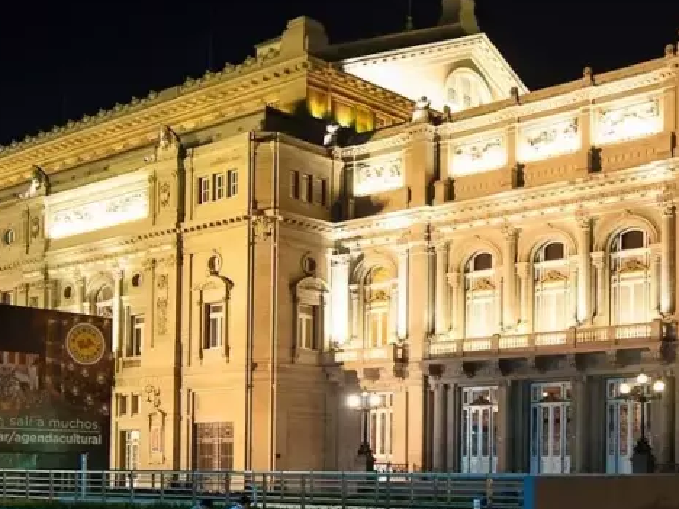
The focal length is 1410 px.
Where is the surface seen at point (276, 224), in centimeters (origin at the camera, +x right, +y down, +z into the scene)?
(-281, -138, 6303)

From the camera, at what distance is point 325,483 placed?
4196 centimetres

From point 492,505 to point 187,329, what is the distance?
119 ft

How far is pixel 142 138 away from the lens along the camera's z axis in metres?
80.1

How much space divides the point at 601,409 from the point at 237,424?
55.3 ft

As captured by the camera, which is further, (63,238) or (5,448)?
(63,238)

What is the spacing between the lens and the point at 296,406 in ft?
209

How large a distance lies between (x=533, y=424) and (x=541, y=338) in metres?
3.87

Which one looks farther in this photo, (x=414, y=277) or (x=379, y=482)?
(x=414, y=277)

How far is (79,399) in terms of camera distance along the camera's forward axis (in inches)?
2090

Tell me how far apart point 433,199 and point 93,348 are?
55.2ft

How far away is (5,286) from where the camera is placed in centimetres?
7987

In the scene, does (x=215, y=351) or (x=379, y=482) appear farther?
(x=215, y=351)

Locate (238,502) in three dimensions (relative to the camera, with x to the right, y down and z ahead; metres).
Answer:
(-1.96, 4.82, 28.08)

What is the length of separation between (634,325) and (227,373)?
19604mm

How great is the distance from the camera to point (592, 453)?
5550cm

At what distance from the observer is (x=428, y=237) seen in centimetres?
6180

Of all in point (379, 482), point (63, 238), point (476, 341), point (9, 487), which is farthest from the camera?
point (63, 238)

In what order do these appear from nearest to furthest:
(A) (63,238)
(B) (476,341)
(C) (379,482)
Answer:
(C) (379,482), (B) (476,341), (A) (63,238)

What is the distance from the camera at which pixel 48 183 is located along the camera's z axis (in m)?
76.8

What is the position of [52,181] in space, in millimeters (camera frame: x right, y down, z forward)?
(-15570, -3977, 76930)

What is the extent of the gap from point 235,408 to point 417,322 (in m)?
9.02

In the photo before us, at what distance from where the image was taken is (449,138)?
62.4 meters
